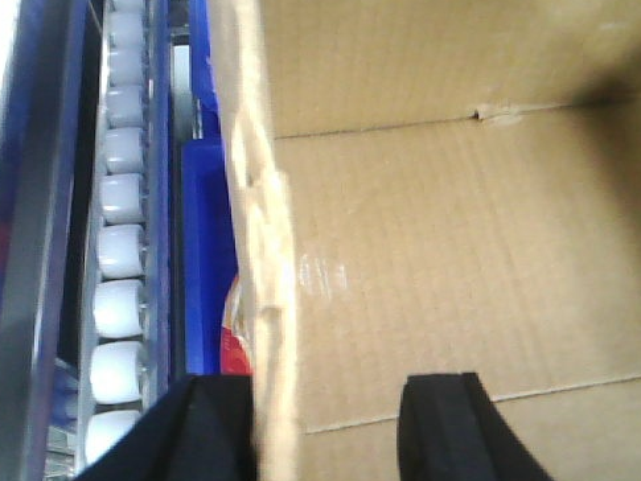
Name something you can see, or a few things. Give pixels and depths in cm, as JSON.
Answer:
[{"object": "roller track", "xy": [116, 258], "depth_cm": 37.3}]

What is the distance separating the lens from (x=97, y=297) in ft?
1.185

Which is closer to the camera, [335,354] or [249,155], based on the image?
[249,155]

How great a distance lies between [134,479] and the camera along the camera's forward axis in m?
0.080

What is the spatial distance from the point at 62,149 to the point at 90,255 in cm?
6.6

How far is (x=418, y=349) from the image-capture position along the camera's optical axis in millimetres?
306

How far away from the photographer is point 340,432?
0.289 metres

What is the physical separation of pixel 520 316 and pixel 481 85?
12.0 cm

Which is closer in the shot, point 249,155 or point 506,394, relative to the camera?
point 249,155

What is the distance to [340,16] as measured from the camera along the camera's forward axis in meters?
0.277

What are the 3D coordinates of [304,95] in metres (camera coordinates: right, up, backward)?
(-0.008, 0.072, -0.322)

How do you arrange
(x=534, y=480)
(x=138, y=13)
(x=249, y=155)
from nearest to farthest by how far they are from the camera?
(x=534, y=480)
(x=249, y=155)
(x=138, y=13)

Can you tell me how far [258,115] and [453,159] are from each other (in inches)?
10.01

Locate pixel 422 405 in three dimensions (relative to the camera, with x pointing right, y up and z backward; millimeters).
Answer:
(15, -25, -99)

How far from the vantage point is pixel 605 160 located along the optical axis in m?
0.357

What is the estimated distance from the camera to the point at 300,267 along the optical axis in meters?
0.321

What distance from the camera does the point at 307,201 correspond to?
1.106ft

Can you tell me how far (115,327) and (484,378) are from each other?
7.68 inches
